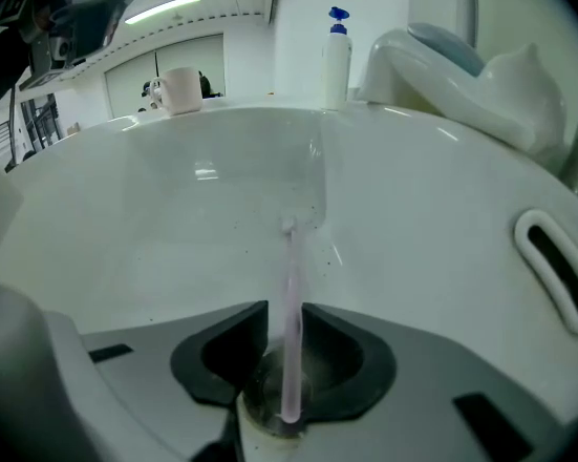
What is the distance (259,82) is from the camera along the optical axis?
2615 mm

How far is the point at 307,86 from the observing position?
65.7cm

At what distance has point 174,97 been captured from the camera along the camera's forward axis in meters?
0.206

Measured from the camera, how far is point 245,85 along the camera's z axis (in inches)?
104.99

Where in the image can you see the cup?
[178,90]

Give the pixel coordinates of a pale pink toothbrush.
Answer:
[291, 307]

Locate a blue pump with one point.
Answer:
[336, 56]

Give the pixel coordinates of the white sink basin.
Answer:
(149,222)
